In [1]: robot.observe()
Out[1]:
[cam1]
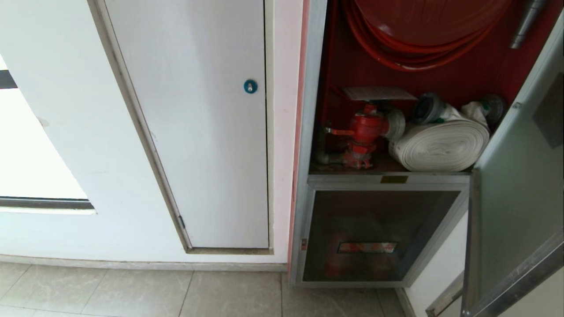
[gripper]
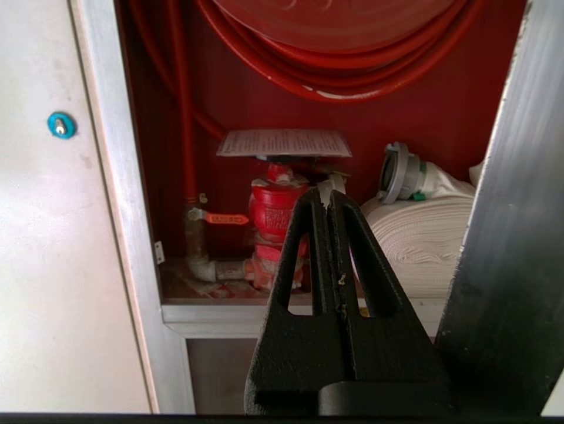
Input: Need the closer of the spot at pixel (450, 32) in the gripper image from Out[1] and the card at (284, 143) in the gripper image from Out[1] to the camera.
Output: the spot at pixel (450, 32) in the gripper image from Out[1]
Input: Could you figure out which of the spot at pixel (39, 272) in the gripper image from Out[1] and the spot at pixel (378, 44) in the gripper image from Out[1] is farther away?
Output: the spot at pixel (39, 272) in the gripper image from Out[1]
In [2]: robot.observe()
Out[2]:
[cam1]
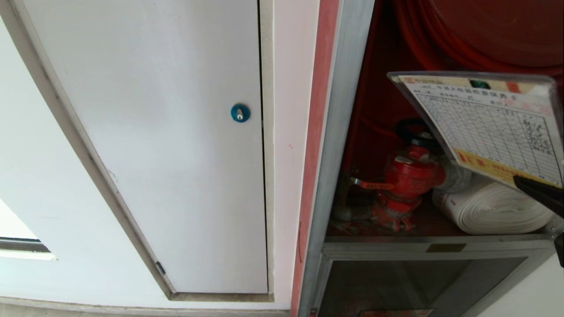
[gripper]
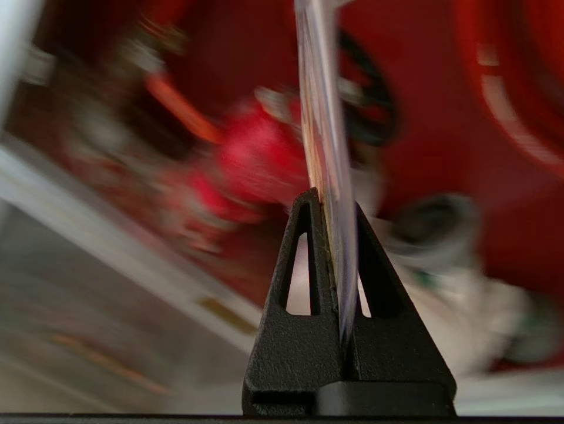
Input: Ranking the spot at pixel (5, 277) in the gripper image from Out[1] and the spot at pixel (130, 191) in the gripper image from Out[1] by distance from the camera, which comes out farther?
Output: the spot at pixel (5, 277) in the gripper image from Out[1]
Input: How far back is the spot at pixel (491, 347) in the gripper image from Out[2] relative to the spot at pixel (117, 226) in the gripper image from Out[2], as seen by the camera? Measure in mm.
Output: 69 mm
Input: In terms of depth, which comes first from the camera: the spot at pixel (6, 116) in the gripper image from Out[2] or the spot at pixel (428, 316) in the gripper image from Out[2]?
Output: the spot at pixel (6, 116) in the gripper image from Out[2]
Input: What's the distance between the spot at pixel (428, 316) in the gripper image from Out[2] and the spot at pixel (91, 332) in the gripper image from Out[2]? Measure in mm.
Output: 530 mm
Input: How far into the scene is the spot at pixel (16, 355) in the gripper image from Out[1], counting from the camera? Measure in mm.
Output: 991 mm
